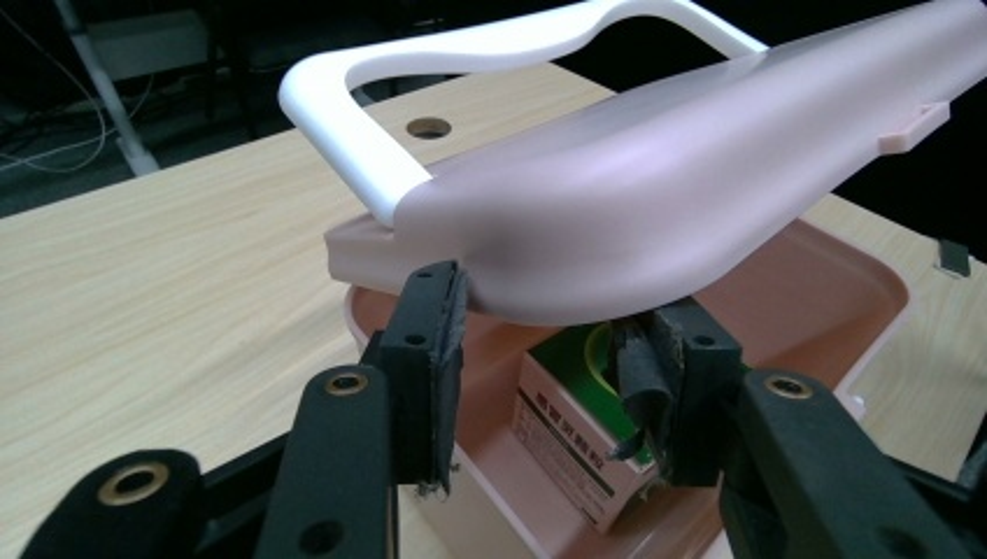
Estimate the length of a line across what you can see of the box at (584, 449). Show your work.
Actual span ≈ 9.6 cm
Edges: (547, 340), (610, 525)
Span in the image = sqrt((610 - 547)^2 + (525 - 340)^2) = 195 px
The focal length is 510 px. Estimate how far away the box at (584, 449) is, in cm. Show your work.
Depth = focal length * actual span / span in the image = 510 * 9.6 / 195 = 25.1 cm
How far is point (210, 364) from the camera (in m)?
0.322
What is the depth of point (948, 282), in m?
0.421
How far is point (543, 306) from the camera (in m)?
0.092
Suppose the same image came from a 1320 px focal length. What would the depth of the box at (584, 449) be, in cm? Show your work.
Depth = focal length * actual span / span in the image = 1320 * 9.6 / 195 = 65.0 cm
